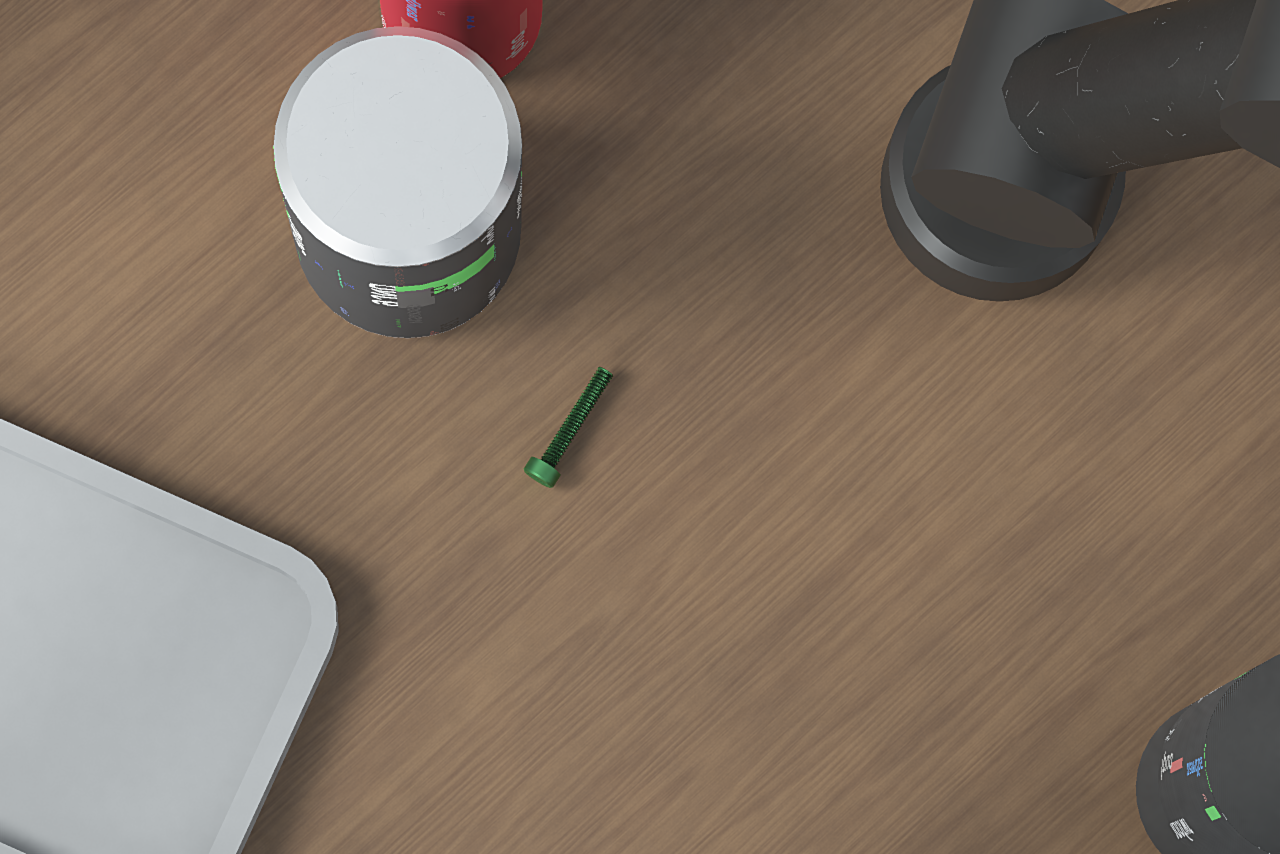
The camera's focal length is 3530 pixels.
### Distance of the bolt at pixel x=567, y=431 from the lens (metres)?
1.141

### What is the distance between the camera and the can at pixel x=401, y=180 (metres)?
1.049

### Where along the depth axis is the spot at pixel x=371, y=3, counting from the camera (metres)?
1.174

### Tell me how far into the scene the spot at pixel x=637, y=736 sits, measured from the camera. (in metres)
1.132

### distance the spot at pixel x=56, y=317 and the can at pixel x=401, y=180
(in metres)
0.160

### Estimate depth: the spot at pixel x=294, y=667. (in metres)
1.117

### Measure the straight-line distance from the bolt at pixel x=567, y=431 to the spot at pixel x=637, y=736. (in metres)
0.101

